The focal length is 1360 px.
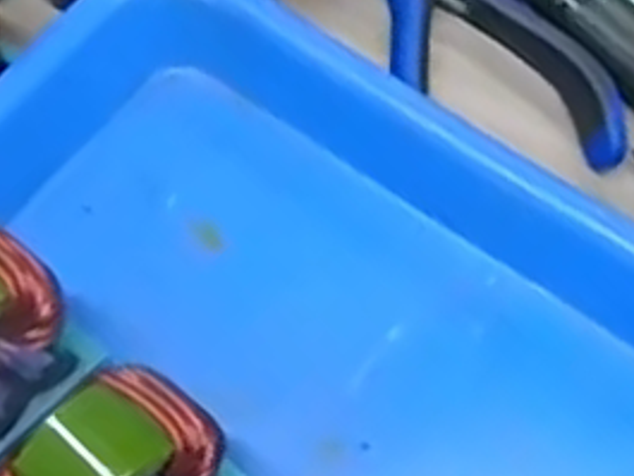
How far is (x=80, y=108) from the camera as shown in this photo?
1.270ft

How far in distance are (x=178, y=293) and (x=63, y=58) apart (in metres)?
0.071

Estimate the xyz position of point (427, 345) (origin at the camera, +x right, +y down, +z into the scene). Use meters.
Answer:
(0.029, 0.029, 0.359)

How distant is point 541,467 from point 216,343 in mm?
94

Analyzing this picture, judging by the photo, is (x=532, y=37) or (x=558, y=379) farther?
(x=532, y=37)

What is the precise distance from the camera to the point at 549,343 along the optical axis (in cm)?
35.1

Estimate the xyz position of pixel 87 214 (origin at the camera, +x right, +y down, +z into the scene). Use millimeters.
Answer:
(-64, -6, 386)

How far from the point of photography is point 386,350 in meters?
0.362

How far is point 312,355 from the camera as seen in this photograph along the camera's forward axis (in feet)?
1.197

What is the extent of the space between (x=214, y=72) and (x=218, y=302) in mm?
66

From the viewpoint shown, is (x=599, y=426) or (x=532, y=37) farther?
(x=532, y=37)

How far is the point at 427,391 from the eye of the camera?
1.161ft

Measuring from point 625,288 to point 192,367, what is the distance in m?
0.117

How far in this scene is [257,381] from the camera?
0.363 metres

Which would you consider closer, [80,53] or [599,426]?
[599,426]

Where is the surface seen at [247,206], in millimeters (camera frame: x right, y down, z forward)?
(-19, -9, 384)

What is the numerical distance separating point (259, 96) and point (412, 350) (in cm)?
8.6

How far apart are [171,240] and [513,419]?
4.26 inches

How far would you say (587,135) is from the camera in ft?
1.232

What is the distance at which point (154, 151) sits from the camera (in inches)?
15.31

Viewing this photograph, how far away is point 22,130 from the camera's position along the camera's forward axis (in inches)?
14.91
